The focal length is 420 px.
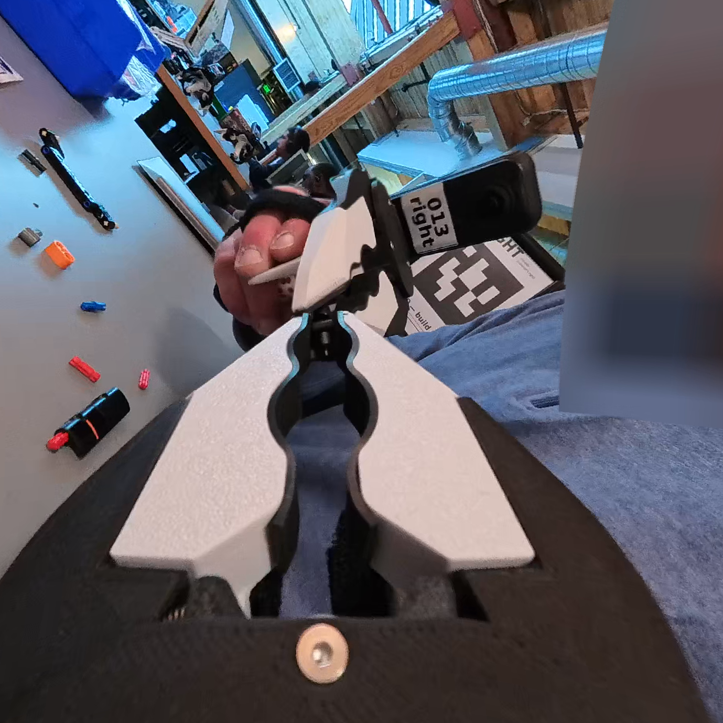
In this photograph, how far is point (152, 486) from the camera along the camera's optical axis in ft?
0.23

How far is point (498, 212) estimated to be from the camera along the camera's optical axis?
0.25 metres

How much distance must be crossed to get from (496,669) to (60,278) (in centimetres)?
27.6

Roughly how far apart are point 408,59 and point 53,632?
4.60 m

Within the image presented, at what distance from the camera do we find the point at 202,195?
1.95 m

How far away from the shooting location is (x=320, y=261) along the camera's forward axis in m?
0.16

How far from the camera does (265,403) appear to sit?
91 millimetres

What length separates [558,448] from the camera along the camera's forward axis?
9.92 inches

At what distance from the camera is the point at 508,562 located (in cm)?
6.5

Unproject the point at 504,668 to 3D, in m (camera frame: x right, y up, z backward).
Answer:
(0.016, -0.035, -0.050)

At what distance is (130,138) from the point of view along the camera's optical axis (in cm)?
55.1

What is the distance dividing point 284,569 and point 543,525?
0.19 meters

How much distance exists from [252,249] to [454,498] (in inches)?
6.51

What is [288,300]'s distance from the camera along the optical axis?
246 mm

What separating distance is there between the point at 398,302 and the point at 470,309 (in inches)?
24.22

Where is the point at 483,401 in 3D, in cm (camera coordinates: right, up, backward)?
(8.2, -2.7, -30.1)

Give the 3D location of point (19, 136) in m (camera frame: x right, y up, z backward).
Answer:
(-0.250, 0.165, -0.285)
